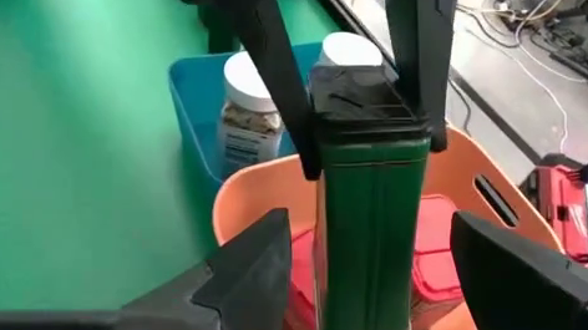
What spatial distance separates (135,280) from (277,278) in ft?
0.72

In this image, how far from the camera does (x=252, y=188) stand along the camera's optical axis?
260 mm

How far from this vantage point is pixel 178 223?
1.016 feet

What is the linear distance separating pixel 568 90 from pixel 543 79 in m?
0.16

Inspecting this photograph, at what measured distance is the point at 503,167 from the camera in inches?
65.50

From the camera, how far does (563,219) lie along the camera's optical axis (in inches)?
38.80

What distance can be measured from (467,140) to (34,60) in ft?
1.26

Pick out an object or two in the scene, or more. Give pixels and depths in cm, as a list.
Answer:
- dark green rectangular tin [361, 223]: 11.5 cm
- orange tray [244, 199]: 25.9 cm

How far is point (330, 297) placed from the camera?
4.98 inches

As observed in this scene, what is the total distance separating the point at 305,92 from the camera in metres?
0.12

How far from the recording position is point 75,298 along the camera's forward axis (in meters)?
0.27

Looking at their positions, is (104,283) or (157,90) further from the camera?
(157,90)

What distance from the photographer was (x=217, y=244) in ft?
1.00

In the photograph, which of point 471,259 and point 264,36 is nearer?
point 471,259

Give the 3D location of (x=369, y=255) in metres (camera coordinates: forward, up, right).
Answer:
(0.120, -0.027, 0.023)

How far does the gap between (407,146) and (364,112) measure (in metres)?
0.01

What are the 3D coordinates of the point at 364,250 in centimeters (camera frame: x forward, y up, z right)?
(11.9, -2.5, 2.1)

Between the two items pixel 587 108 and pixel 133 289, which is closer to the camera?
pixel 133 289
